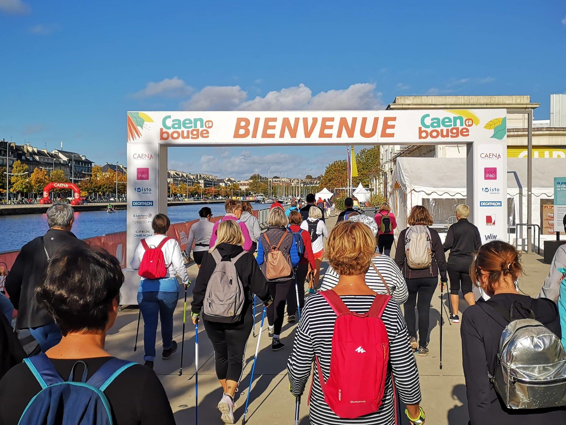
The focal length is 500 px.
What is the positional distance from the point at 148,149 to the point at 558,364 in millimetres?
9230

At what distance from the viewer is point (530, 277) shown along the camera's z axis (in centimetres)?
1291

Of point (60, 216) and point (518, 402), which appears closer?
point (518, 402)

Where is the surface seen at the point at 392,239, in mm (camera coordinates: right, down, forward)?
(2658, 655, 12038)

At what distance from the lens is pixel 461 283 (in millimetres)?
8143

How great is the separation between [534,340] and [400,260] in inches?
179

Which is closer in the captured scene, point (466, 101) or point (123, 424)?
point (123, 424)

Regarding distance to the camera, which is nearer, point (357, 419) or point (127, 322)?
point (357, 419)

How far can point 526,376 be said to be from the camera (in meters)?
2.18

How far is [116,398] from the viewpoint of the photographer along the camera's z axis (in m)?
1.56

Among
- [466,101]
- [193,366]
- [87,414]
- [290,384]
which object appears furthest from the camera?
[466,101]

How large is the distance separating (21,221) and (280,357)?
6295 cm

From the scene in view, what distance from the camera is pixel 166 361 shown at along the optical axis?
263 inches

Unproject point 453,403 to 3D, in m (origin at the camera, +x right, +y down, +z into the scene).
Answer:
(1.76, 1.97, 5.06)

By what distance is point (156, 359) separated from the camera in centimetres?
677

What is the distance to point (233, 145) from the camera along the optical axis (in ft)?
35.0

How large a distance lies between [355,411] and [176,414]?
3222mm

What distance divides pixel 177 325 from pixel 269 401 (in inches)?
153

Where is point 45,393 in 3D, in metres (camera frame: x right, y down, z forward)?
(-0.69, 0.53, 1.49)

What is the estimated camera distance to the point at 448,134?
33.0 feet

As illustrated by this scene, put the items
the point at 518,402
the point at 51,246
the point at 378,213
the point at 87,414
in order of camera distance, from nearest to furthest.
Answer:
the point at 87,414
the point at 518,402
the point at 51,246
the point at 378,213

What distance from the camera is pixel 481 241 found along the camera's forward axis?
7957 millimetres

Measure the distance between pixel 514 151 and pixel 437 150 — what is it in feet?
16.9
